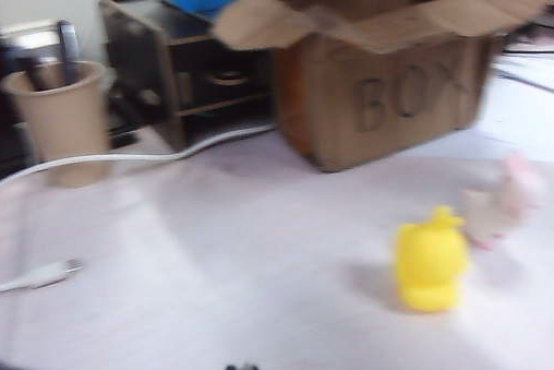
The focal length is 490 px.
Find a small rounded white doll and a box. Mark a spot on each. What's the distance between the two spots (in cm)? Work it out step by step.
Small rounded white doll: at (493, 213), depth ≈ 32.5 cm
Box: at (384, 47), depth ≈ 31.9 cm
Offset across the image ≈ 12.9 cm
Depth offset = 32.5 - 31.9 = 0.6 cm
Total distance = sqrt(offset across the image^2 + depth offset^2) = sqrt(12.9^2 + 0.6^2) = 12.9 cm
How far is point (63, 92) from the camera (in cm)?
39.1
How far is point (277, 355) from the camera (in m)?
0.275
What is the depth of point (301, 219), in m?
0.382
